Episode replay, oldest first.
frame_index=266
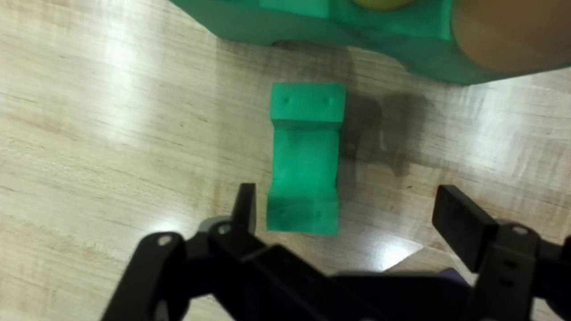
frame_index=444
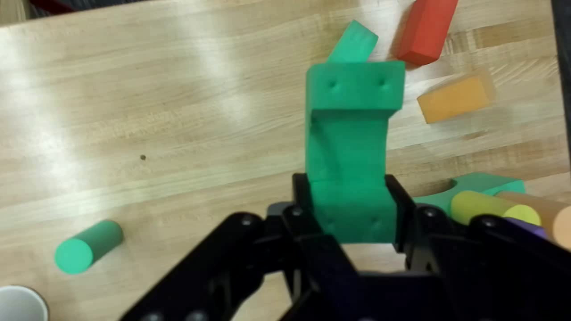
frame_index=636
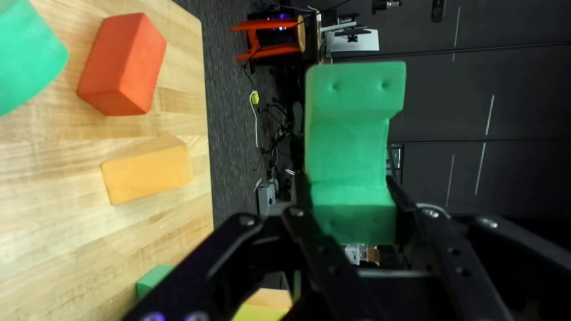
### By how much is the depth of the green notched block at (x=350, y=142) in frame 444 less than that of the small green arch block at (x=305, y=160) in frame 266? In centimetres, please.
3 cm

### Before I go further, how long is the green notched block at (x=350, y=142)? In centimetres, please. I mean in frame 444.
8 cm

